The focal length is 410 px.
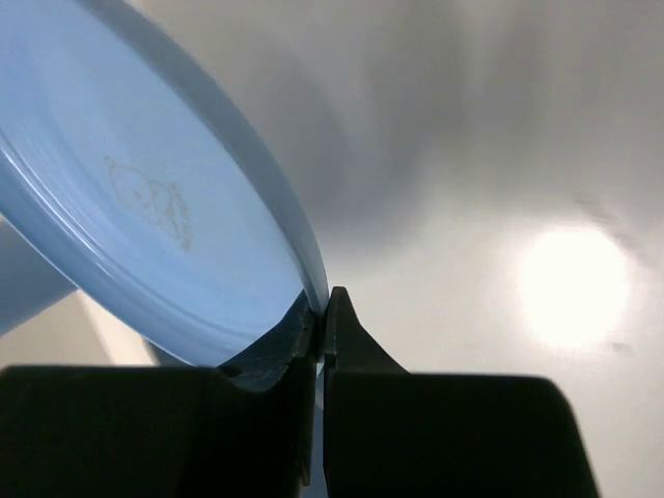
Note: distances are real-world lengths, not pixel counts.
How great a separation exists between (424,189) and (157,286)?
137mm

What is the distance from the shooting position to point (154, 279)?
19.8cm

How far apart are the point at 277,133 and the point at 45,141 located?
101 mm

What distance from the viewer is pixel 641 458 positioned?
170 mm

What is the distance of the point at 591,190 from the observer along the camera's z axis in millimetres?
137

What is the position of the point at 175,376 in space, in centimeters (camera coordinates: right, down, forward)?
(-1.4, 1.1, 3.3)

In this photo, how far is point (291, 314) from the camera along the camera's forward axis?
0.377 feet

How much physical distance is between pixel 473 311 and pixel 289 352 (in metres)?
0.124

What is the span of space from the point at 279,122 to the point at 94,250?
4.44 inches

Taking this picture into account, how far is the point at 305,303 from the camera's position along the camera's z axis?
12.4cm

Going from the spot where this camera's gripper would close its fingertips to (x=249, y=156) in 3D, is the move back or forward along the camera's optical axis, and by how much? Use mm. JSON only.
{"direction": "back", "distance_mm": 55}

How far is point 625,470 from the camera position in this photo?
0.583 ft

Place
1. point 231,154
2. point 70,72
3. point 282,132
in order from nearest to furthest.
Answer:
1. point 231,154
2. point 70,72
3. point 282,132

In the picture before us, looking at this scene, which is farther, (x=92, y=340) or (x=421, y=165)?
(x=92, y=340)

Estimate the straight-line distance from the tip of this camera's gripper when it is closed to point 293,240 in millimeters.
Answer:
50

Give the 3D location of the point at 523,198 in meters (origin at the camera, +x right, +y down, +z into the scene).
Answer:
(0.068, -0.018, 0.152)

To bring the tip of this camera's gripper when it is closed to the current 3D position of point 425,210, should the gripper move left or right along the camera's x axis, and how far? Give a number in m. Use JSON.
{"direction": "right", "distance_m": 0.043}

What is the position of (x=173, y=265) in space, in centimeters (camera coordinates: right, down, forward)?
(-7.7, 0.9, 18.7)

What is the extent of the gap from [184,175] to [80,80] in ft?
0.139

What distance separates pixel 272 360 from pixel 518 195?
0.377ft

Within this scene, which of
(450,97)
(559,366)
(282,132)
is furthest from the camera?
(282,132)

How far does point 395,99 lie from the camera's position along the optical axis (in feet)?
0.538

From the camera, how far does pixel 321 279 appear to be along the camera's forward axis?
12.0 centimetres

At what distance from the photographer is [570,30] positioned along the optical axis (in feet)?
0.400

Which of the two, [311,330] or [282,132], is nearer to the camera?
[311,330]

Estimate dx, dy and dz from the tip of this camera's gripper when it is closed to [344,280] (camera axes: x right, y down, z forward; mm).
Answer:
(8, 0, 79)

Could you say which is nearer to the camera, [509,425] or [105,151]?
[509,425]
